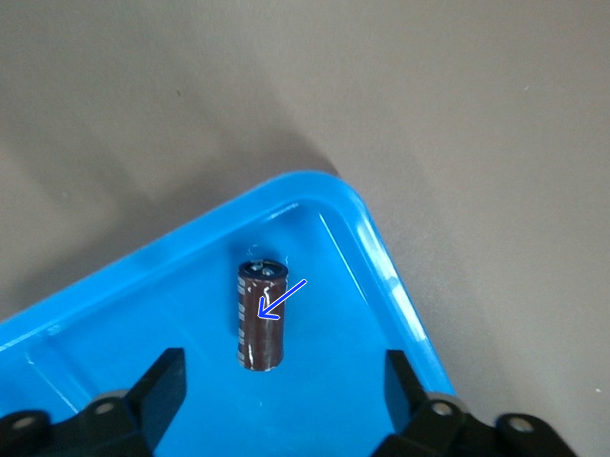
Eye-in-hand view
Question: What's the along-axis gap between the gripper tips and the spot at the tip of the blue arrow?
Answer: 1.9 inches

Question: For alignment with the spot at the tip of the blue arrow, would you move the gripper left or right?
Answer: left

